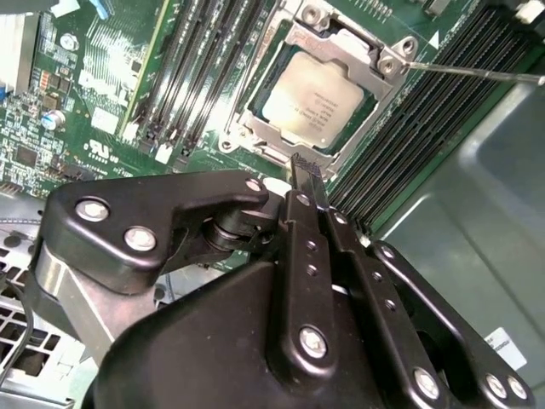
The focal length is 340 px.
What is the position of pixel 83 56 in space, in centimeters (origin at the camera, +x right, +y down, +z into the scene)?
(-9.6, -7.4, 17.0)

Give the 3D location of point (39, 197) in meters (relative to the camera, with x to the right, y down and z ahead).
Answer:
(-0.152, -0.003, 0.218)

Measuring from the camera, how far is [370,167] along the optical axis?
0.204m

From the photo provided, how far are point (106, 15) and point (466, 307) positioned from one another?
208 millimetres

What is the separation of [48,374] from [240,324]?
0.203m

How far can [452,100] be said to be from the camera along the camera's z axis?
7.16 inches

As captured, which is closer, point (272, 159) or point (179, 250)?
point (179, 250)

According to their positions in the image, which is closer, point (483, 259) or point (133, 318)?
point (133, 318)

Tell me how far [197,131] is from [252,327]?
0.143 m

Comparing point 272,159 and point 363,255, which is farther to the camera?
point 272,159

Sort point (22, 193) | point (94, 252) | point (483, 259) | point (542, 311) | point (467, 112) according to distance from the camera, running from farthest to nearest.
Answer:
1. point (22, 193)
2. point (467, 112)
3. point (483, 259)
4. point (542, 311)
5. point (94, 252)

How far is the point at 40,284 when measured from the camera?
75mm

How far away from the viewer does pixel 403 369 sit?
67 mm

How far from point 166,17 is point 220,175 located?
7.7 centimetres

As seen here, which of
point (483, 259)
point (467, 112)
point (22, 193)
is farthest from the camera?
point (22, 193)

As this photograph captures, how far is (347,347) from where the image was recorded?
0.250 feet

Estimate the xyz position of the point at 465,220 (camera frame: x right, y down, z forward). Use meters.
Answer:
(0.101, 0.009, 0.174)

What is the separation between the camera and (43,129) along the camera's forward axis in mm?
191

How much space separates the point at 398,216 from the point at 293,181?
0.108 m

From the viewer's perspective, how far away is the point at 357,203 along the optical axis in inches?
8.55

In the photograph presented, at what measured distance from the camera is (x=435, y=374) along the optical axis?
0.229ft

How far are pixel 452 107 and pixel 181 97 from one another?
14.8cm

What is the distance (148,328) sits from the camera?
59 mm
